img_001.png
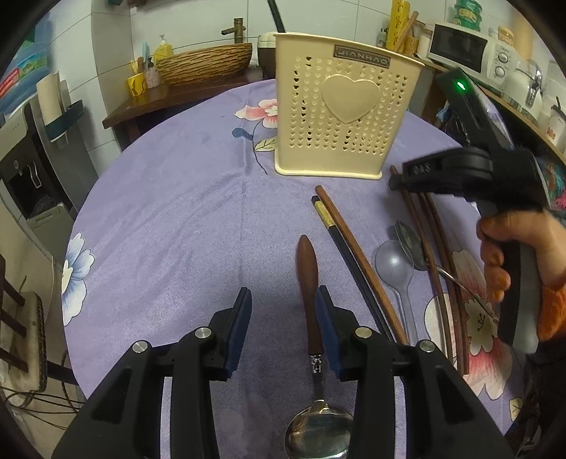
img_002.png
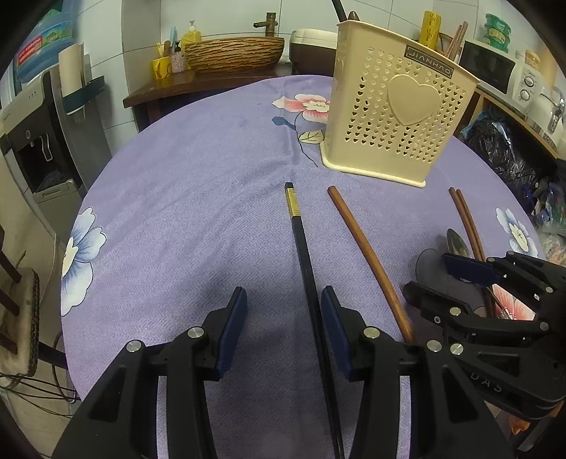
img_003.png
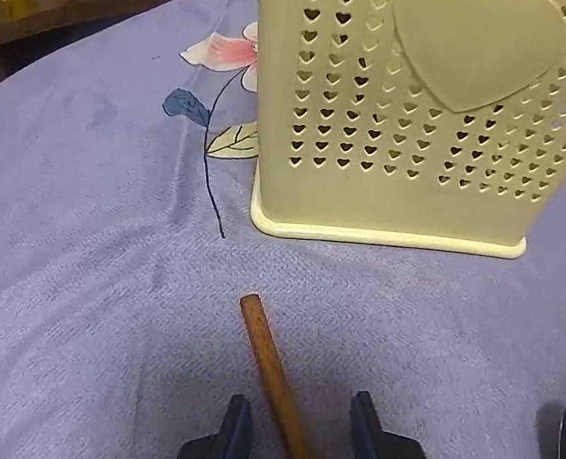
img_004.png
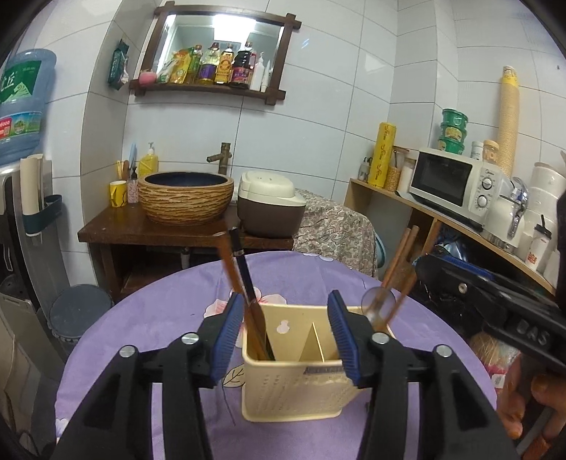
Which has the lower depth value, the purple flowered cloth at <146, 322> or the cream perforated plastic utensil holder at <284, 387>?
The cream perforated plastic utensil holder, I think.
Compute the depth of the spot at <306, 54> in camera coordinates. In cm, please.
Its depth is about 91.8 centimetres.
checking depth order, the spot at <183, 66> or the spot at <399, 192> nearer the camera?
Pretty sure it's the spot at <183, 66>.
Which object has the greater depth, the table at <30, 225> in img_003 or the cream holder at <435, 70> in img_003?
It's the table.
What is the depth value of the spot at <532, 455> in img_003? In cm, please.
The depth is 11.1 centimetres.
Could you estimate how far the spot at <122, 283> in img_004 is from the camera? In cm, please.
The camera is 69.7 centimetres from the spot at <122, 283> in img_004.
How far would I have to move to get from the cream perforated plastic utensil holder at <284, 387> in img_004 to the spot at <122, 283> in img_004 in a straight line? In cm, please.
approx 84.0 centimetres
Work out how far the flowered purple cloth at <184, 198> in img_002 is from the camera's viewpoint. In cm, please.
I'd say 17.2 centimetres.
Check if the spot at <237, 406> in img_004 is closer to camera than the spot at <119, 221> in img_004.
Yes
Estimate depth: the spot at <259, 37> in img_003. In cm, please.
I'd estimate 11.9 centimetres.
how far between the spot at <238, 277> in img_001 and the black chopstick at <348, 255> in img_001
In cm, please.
Somewhere around 8.9 centimetres.
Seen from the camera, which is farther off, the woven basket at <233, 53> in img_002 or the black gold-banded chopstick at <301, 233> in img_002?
The woven basket is deeper.
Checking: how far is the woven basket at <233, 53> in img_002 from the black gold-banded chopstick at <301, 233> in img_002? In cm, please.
Straight line: 69.1 centimetres.
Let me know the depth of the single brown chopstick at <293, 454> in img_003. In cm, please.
Depth: 10.9 centimetres.
